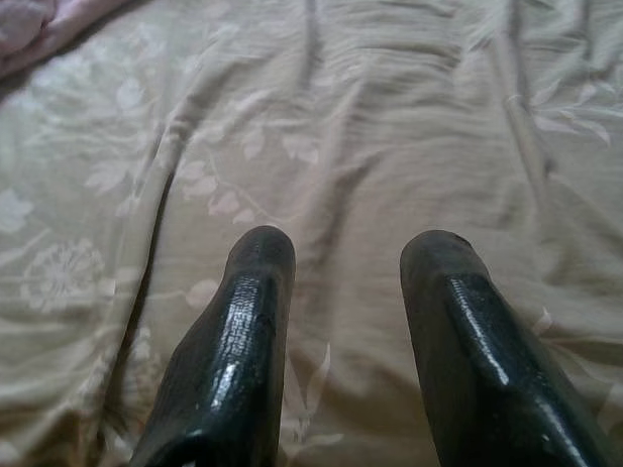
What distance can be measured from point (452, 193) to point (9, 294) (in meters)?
0.333

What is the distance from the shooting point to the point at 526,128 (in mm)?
352

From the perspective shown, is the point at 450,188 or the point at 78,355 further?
the point at 450,188

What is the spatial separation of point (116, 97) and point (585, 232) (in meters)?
0.428

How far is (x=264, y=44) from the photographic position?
17.27 inches

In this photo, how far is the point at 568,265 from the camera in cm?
27.6

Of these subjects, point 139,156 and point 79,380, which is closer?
point 79,380

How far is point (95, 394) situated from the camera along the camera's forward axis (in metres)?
0.249

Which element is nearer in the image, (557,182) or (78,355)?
(78,355)

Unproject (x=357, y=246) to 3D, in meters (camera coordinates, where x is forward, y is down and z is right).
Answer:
(0.295, 0.010, 0.033)

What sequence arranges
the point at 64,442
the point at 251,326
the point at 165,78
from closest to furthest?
the point at 251,326
the point at 64,442
the point at 165,78

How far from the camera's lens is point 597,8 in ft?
1.489

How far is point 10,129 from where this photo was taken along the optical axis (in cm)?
38.1

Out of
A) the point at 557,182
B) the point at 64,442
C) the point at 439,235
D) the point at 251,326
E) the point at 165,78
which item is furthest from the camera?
the point at 165,78

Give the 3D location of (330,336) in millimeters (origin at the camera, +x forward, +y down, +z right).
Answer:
(264, 67, 12)

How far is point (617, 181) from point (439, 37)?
233 millimetres

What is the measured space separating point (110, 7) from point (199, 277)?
1.267 feet

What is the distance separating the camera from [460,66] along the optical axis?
40.8 centimetres

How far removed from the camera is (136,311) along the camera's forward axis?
0.910 ft

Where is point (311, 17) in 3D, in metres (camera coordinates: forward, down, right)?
(0.465, -0.248, 0.000)

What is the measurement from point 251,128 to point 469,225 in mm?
204

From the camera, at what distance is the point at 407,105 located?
376 millimetres

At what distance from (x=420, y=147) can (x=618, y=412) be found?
0.227 meters
